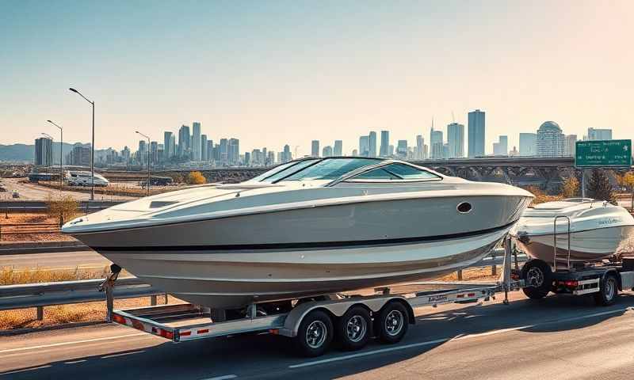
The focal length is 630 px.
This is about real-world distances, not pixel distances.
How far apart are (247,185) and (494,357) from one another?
4.32 m

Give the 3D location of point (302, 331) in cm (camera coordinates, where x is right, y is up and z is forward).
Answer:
(-20, -195, 873)

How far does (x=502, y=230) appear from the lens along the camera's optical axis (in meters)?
11.6

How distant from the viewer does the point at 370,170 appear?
9.98 meters

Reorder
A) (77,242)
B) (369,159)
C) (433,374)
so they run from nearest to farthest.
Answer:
(433,374) → (369,159) → (77,242)

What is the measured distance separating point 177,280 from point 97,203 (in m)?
36.3

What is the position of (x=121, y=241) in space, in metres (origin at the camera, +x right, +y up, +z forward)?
(-2.43, -0.65, 7.90)

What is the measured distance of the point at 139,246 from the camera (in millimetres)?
7930

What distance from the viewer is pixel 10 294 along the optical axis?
10.2m

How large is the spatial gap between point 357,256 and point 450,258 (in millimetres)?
2121

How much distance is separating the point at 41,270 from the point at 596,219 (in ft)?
47.5

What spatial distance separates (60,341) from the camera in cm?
965

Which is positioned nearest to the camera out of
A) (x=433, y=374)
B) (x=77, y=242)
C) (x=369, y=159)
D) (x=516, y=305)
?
(x=433, y=374)

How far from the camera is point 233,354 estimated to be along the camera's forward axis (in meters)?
9.18

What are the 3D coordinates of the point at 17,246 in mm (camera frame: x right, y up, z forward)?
(-11781, -2225, 24891)

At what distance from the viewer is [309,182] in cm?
955

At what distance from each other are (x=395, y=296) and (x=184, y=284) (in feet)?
11.1

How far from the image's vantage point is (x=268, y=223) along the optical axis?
8414 mm

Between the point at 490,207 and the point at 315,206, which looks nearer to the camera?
the point at 315,206

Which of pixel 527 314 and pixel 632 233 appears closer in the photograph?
pixel 527 314

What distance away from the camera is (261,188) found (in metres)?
9.20

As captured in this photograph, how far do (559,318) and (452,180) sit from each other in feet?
11.5

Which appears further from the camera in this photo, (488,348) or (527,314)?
(527,314)
